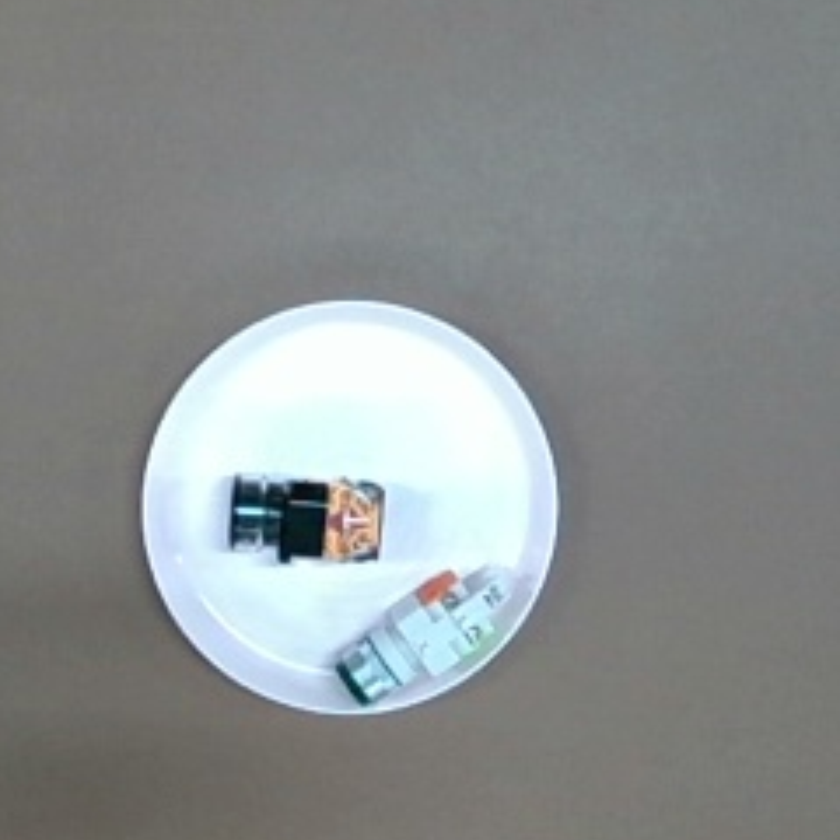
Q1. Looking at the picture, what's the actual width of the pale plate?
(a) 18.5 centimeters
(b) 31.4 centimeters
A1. a

